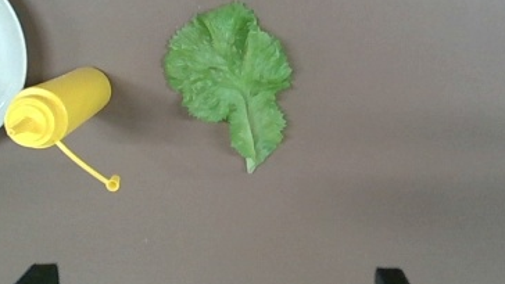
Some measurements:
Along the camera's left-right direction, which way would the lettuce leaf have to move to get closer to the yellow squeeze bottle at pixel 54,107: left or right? Left.
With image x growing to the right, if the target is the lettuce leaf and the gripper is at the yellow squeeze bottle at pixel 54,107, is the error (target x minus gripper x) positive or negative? Positive.
